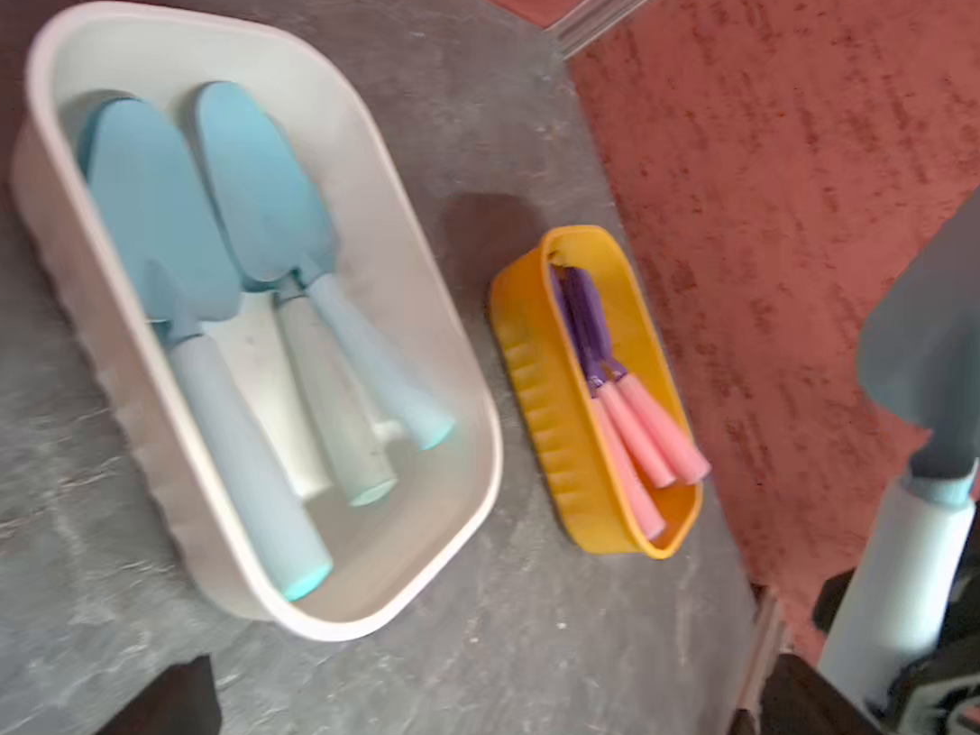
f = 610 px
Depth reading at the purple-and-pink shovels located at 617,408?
20.8 in
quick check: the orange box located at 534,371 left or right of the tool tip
right
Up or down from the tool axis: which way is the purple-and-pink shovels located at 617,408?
down
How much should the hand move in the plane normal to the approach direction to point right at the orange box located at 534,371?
1.5 in to the right; 5.1 in down
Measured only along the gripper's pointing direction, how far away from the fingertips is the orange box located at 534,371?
12.9 in
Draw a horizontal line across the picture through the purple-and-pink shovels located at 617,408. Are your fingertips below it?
yes
